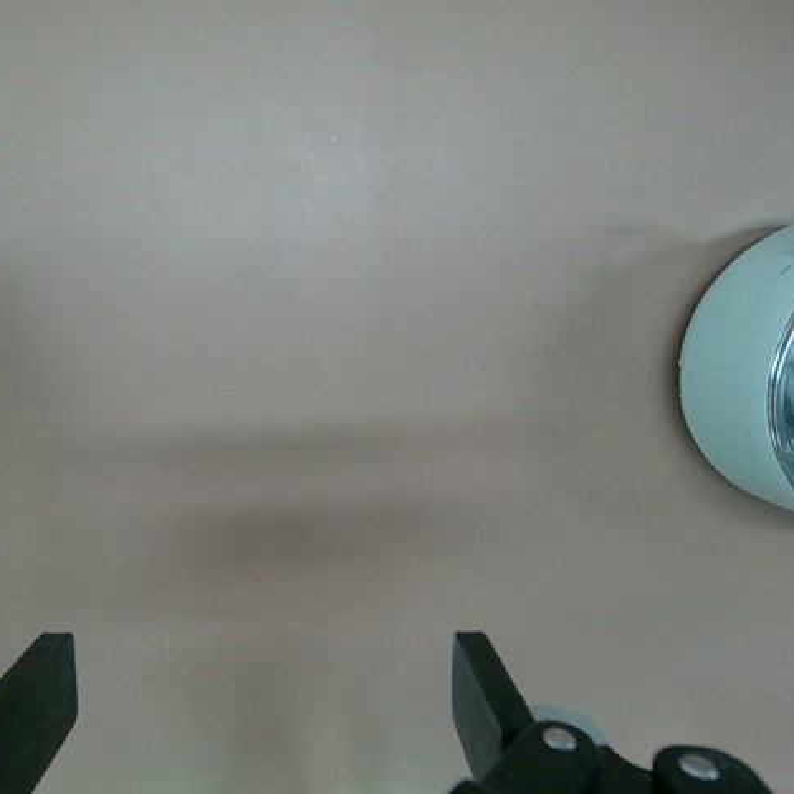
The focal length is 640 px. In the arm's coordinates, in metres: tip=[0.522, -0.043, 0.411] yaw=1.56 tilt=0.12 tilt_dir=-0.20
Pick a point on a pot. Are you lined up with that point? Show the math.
Pot: at (765, 397)
Going straight down, the gripper lands at: (305, 377)
Error right in the image ≈ 0.325 m
Error up in the image ≈ 0.002 m
Image right, in the arm's axes = (cos(yaw), sin(yaw)) = (cos(1.56), sin(1.56)) = (0.011, 1.000)
Image up, in the arm's axes = (-sin(yaw), cos(yaw)) = (-1.000, 0.011)
Move = error right × image right + error up × image up = 0.325 × (0.011, 1.000) + 0.002 × (-1.000, 0.011) = (0.002, 0.325) m
New position = tip + move = (0.522, -0.043) + (0.002, 0.325) = (0.524, 0.282) m
Length of the move = √(0.002² + 0.325²) = 0.325 m
Lined up (within 0.02 m)? 0.325 ≥ 0.02, so no
